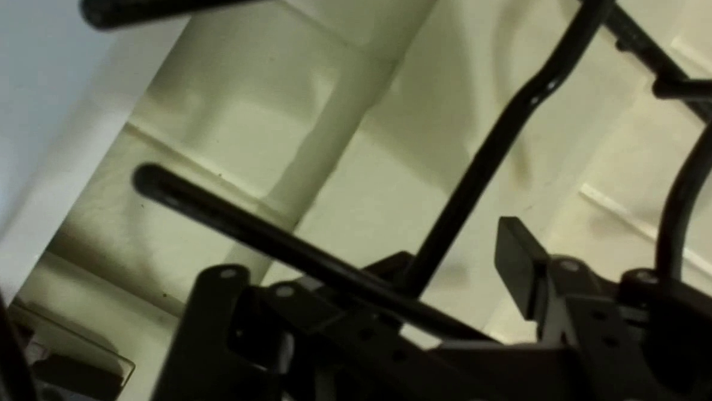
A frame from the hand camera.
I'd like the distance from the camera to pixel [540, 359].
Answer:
Approximately 91mm.
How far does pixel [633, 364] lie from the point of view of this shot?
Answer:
It's roughly 79mm from the lens.
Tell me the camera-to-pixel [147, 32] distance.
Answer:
Maybe 154mm.
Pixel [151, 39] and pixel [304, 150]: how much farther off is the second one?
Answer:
Looks like 41mm.
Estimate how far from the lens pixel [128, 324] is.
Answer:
About 187mm.
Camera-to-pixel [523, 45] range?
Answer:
I'd say 191mm.
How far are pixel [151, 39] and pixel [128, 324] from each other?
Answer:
I get 114mm.
